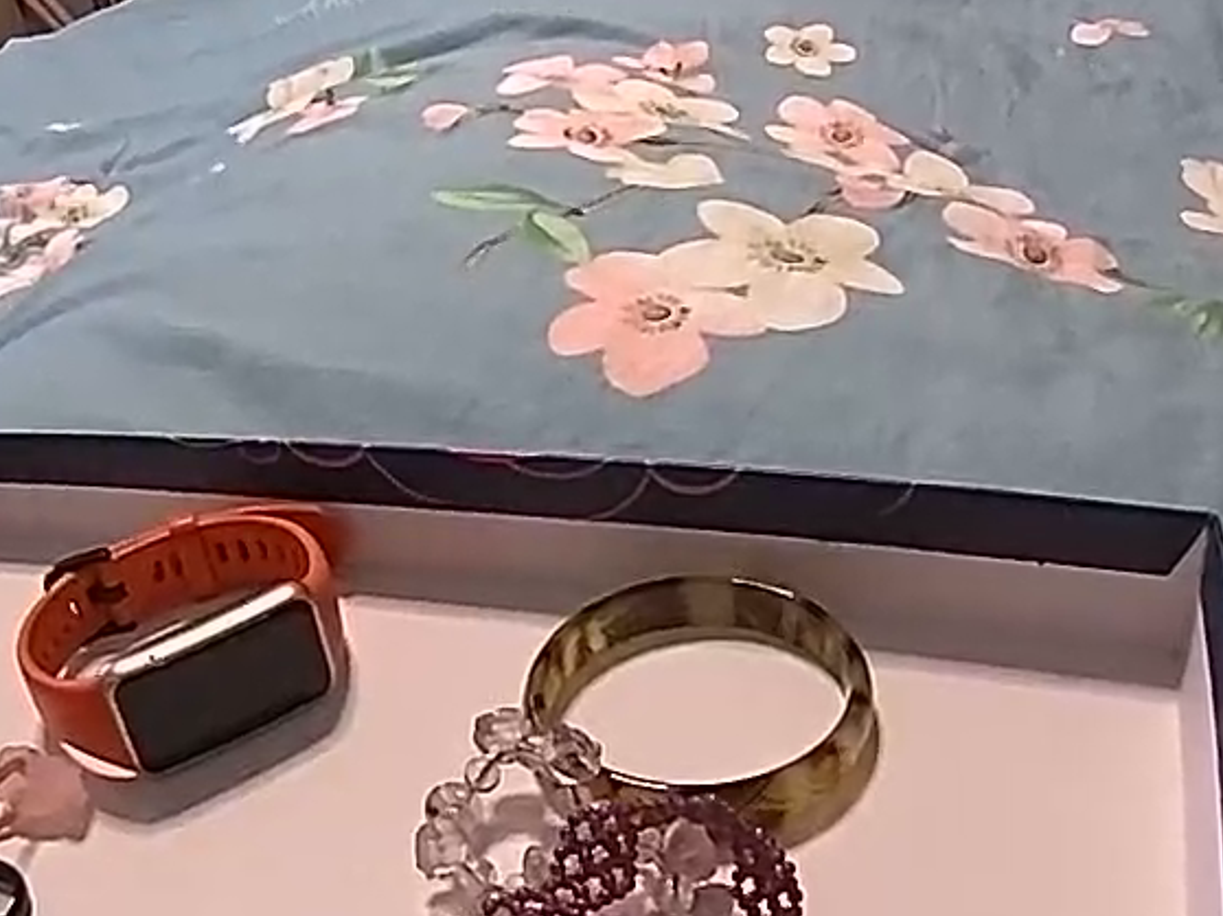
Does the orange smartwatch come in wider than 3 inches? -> no
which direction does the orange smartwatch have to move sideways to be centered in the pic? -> right
